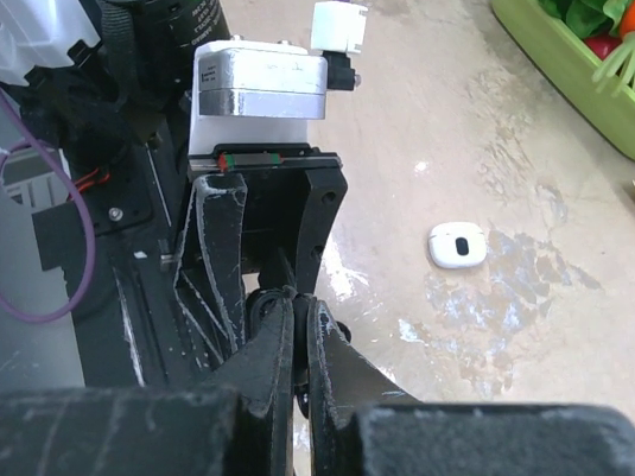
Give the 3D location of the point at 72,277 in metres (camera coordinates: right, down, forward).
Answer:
(-0.234, 0.037, 0.438)

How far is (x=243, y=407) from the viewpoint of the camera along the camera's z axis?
0.136 feet

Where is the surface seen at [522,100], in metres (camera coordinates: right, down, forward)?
(0.235, -0.158, 0.543)

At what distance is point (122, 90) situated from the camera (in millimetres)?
281

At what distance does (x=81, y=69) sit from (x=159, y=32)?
0.080 meters

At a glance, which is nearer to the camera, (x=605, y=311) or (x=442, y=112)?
(x=605, y=311)

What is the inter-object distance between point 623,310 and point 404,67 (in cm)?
34.9

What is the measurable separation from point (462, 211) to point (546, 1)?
225 millimetres

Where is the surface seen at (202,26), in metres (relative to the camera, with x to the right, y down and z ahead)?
(-0.057, -0.104, 0.232)

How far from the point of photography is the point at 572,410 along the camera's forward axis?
0.109 feet

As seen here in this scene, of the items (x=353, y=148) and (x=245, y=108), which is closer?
(x=245, y=108)

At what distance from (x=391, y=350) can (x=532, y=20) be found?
389 mm

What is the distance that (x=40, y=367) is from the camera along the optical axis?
407mm

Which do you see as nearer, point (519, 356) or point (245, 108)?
point (245, 108)

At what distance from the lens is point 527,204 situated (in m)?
0.491

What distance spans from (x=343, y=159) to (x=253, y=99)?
0.347 metres

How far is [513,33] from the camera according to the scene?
1.862 ft

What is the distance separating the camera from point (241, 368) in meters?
0.087

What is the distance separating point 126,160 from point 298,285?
1.057 ft

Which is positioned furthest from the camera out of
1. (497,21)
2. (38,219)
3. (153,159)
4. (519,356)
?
(497,21)

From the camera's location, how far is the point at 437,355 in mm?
428

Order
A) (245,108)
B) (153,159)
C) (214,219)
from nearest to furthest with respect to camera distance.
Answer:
1. (245,108)
2. (214,219)
3. (153,159)

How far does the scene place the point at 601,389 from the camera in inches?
16.53
